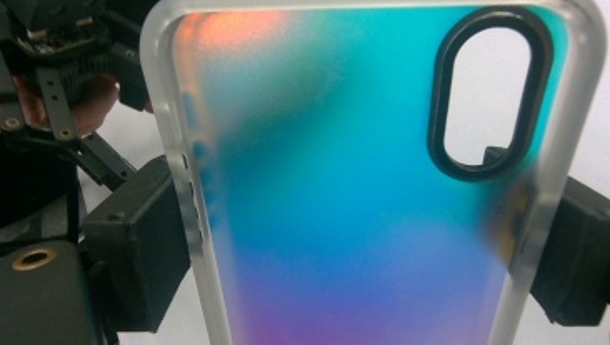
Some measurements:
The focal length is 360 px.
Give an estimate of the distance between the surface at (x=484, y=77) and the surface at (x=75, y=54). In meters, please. approximately 0.30 m
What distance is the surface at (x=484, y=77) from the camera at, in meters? approximately 0.30 m
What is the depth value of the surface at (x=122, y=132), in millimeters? approximately 414 mm
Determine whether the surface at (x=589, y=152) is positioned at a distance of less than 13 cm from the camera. no
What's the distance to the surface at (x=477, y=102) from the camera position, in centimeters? approximately 29 cm
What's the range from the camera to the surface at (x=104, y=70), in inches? approximately 9 in
